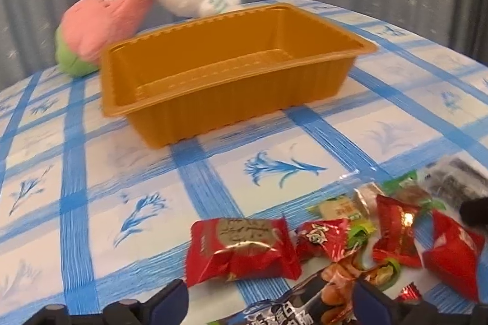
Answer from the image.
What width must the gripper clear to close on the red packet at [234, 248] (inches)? 1.4 in
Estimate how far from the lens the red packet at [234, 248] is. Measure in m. 0.184 m
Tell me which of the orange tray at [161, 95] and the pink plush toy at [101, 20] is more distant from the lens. The pink plush toy
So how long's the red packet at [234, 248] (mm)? 63 mm
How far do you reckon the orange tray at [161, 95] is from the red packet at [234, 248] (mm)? 146 mm
